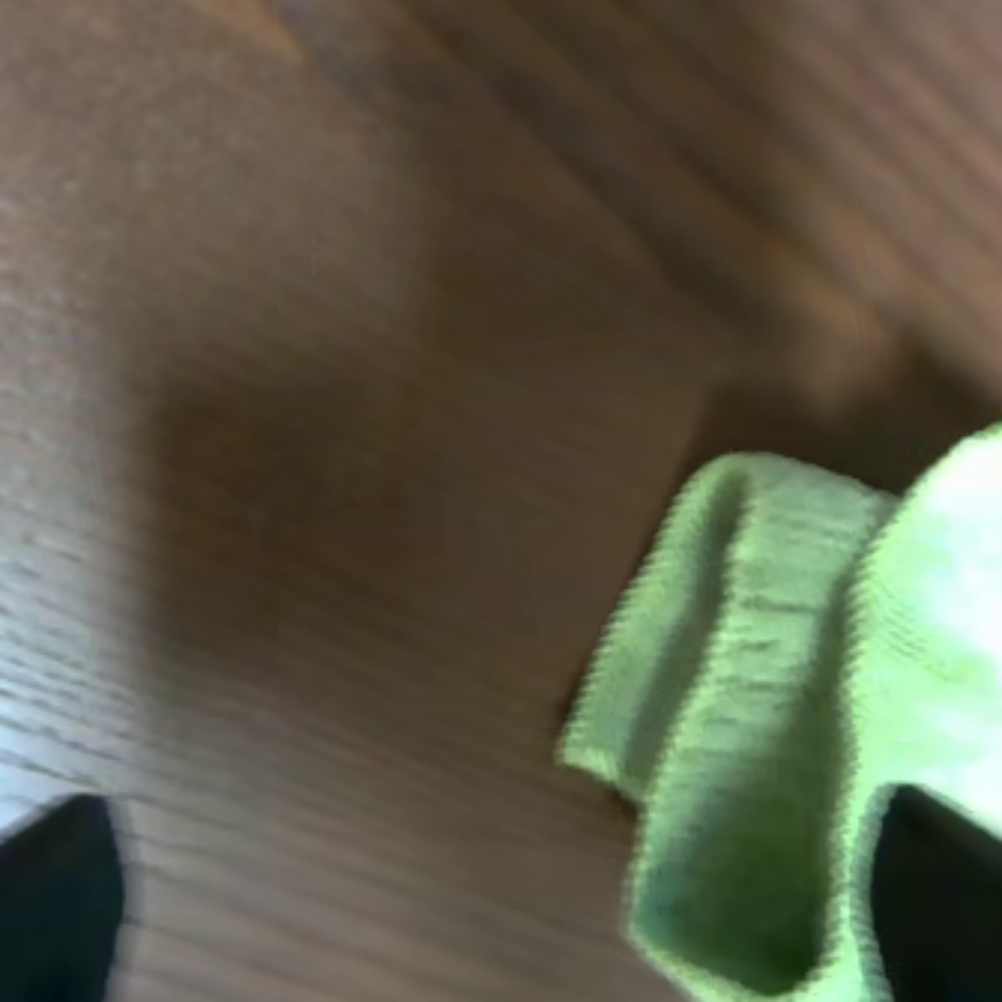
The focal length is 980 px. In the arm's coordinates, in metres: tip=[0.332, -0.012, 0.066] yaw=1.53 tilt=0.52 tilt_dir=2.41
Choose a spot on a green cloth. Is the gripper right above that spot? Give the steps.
Green cloth: pixel (838, 641)
Going straight down, the gripper lands at: (315, 658)
Error right in the image ≈ 0.088 m
Error up in the image ≈ 0.003 m
Image right, in the arm's axes = (cos(yaw), sin(yaw)) = (cos(1.53), sin(1.53)) = (0.041, 0.999)
Image up, in the arm's axes = (-sin(yaw), cos(yaw)) = (-0.999, 0.041)
Move = error right · image right + error up · image up = 0.088 · (0.041, 0.999) + 0.003 · (-0.999, 0.041) = (0.001, 0.088) m
Target = tip + move = (0.332, -0.012) + (0.001, 0.088) = (0.333, 0.076) m
Length of the move = √(0.001² + 0.088²) = 0.088 m
Lined up (within 0.02 m)? 0.088 ≥ 0.02, so no
